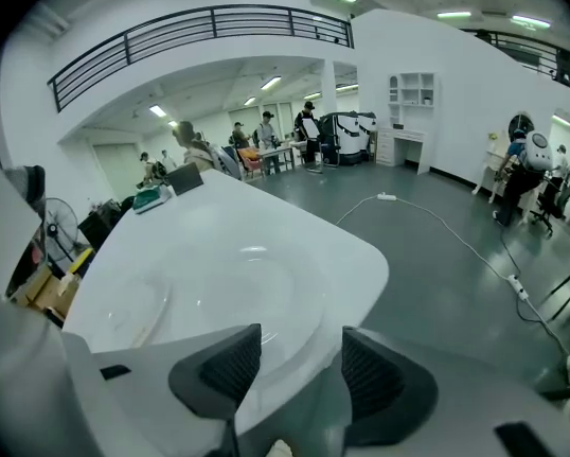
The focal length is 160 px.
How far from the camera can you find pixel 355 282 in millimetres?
145

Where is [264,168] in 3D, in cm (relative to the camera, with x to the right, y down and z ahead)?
(-47.5, -135.9, 353.7)

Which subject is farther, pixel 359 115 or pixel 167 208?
pixel 359 115

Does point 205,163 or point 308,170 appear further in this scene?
point 308,170

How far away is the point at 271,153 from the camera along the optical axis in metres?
3.11

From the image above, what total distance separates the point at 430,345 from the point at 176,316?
1.10 metres

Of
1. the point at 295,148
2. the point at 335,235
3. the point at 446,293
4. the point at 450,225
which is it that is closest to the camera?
the point at 335,235

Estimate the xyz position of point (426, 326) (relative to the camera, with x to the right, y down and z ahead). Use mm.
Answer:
(797, 541, 596)

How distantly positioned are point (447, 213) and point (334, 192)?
1.46 metres

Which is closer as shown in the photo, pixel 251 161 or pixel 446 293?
pixel 446 293

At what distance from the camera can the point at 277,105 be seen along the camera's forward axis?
4.93 meters

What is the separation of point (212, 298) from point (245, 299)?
0.04 meters

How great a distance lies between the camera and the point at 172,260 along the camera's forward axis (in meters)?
0.25

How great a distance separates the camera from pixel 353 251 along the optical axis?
0.586ft

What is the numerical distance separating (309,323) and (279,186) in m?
2.73

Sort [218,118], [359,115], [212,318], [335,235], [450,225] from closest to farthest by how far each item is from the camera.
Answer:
[212,318] < [335,235] < [450,225] < [359,115] < [218,118]

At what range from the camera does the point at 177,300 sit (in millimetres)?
178

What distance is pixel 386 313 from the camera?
2.424 feet

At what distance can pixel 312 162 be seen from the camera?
3.79m

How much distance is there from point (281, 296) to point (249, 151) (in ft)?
15.20

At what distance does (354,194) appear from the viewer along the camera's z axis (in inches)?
77.32

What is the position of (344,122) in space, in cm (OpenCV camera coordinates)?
(110.2, -209.1, 271.2)

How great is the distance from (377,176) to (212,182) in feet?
8.73
